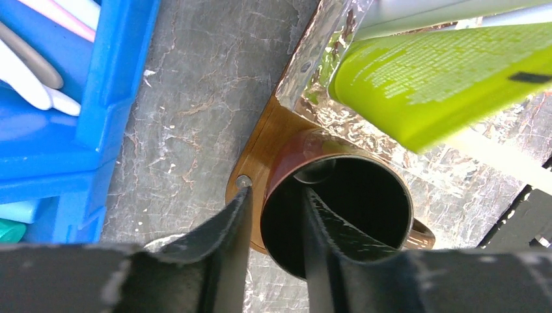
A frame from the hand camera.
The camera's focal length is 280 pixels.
In this picture, how far from the camera is the tray located at (x=257, y=147)? Give it in inches. Number only.

7.9

What's the z-distance of the point located at (x=442, y=78) from the camera? Give it in inches. Number only.

2.4

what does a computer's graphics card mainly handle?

rendering images and video

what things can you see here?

there's a dark mug, a blue plastic container with some utensil-like handles in it, a lime green item in a clear holder, a brown wooden-looking piece and the black gripper fingers.

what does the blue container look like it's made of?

plastic

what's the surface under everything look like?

it's a mottled grey with a worn, stone-like look.

